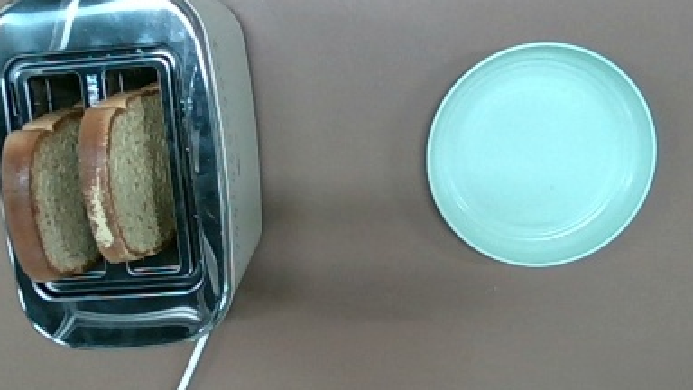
The true width of the plate at (542, 138) is 198 mm.
